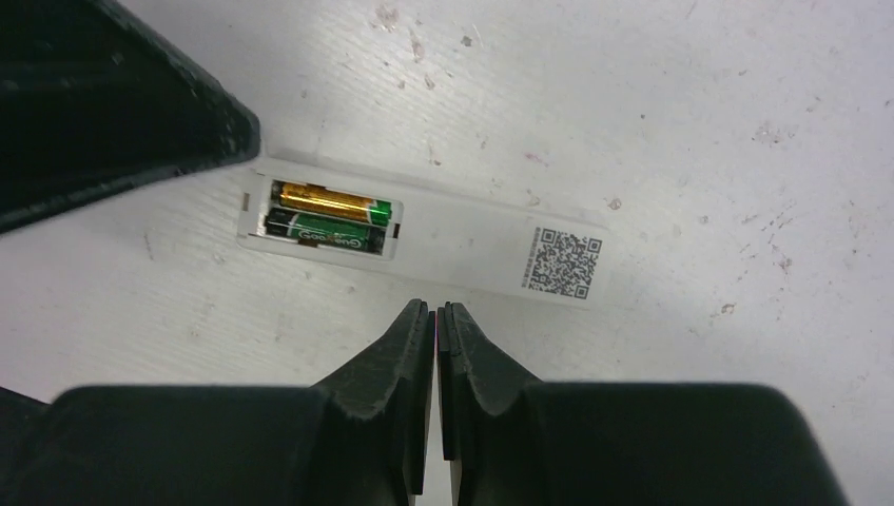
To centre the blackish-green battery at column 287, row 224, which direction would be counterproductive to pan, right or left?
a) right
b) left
a) right
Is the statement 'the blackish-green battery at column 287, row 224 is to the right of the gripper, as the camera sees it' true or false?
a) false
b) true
a) false
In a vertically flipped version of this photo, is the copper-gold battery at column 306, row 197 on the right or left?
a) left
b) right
a) left
